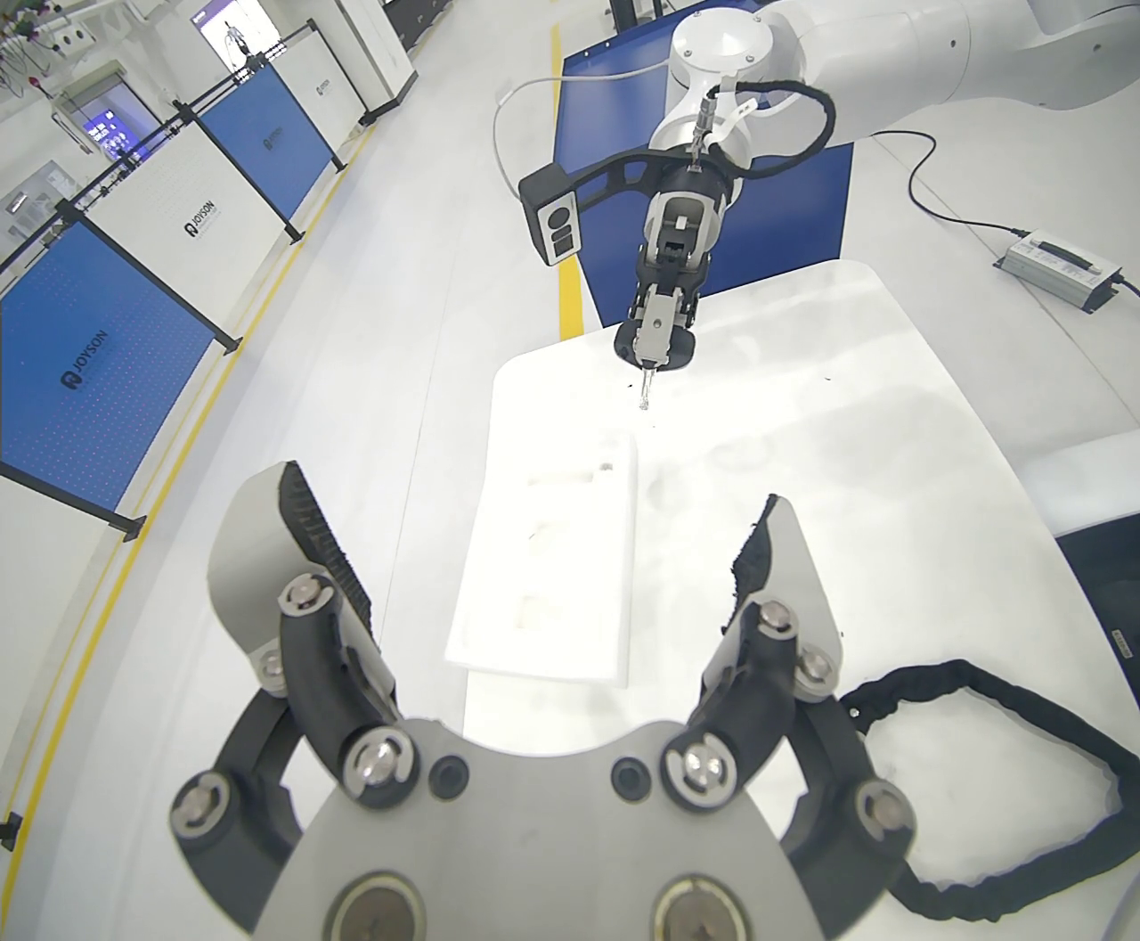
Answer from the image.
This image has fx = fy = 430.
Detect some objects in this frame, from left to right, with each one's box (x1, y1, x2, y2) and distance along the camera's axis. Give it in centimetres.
- display screen: [84, 110, 149, 160], 281.4 cm
- white partition panel: [88, 126, 283, 328], 288.8 cm
- blue partition panel: [201, 65, 331, 218], 356.6 cm
- white partition panel: [273, 33, 364, 149], 419.1 cm
- white foam tray: [445, 431, 637, 687], 48.1 cm
- blue partition panel: [555, 0, 852, 325], 62.4 cm

